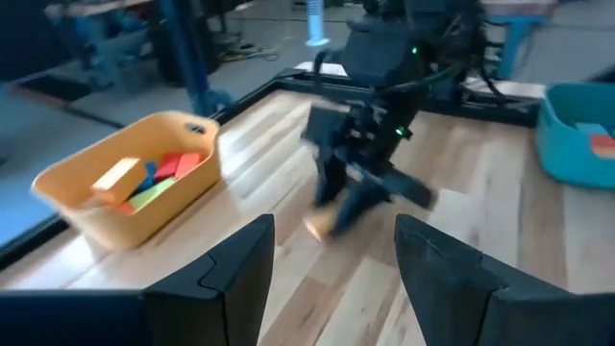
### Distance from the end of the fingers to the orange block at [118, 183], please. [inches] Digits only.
14.4

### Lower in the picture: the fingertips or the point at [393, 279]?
the point at [393, 279]

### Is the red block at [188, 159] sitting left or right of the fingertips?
left

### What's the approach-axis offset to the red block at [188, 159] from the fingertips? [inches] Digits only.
13.3

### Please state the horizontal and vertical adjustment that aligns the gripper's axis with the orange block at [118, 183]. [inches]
9.7 left, 3.3 down

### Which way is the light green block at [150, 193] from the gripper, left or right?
left

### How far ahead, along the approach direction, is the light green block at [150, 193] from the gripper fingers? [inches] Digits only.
10.7

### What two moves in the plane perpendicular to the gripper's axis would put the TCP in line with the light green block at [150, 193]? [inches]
8.5 left, 4.1 down

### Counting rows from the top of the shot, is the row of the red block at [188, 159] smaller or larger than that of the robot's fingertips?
smaller

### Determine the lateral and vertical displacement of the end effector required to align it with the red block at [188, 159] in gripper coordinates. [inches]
7.4 left, 3.0 down

